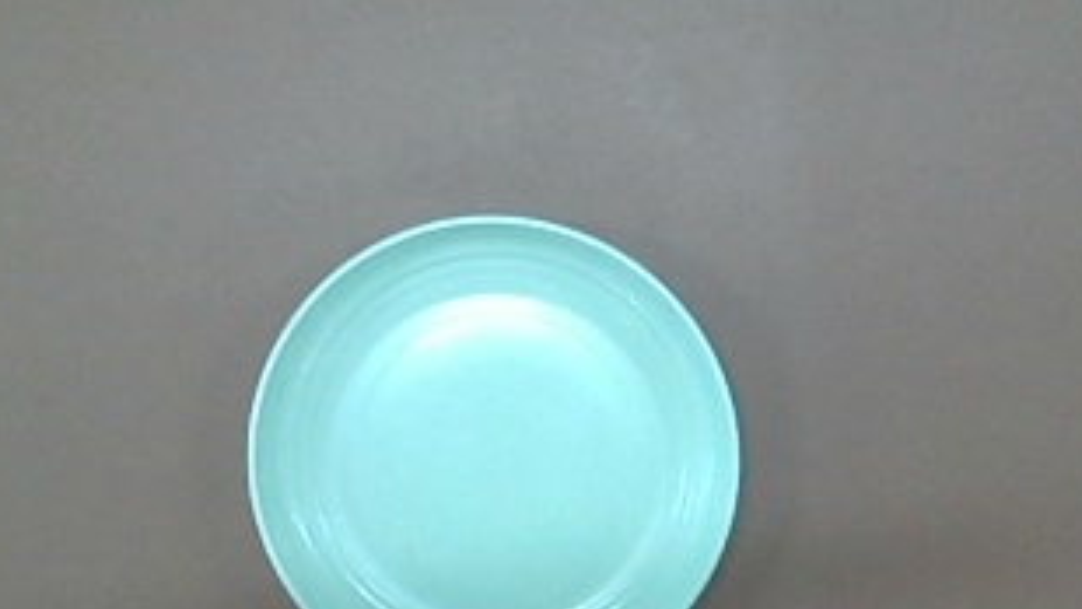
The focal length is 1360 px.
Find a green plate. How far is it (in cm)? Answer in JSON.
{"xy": [495, 449], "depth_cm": 56.5}
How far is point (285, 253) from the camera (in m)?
0.56
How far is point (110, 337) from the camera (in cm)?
56.6
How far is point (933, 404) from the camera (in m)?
0.57
